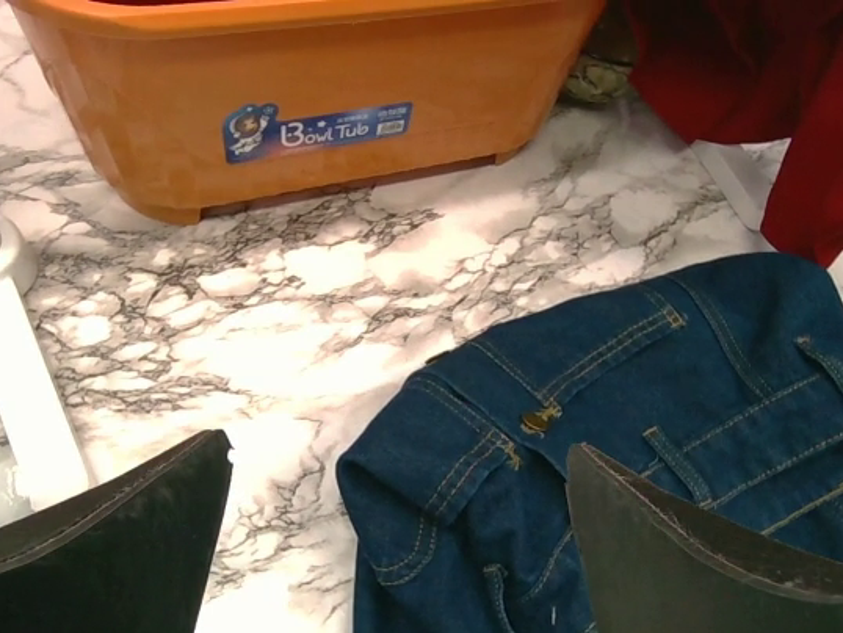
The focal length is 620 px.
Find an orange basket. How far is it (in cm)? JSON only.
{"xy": [223, 102], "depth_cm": 33.0}
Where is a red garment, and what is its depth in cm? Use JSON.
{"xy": [732, 71], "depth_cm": 47.5}
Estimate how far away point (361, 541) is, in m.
0.312
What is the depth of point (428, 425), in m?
0.316
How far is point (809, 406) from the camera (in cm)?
36.0
